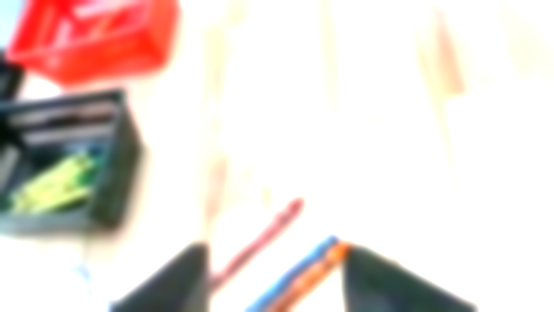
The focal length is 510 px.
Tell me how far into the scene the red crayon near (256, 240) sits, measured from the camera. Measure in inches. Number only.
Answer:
13.2
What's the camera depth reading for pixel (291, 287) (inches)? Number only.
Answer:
12.2
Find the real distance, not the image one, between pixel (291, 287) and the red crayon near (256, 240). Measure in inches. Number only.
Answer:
1.7
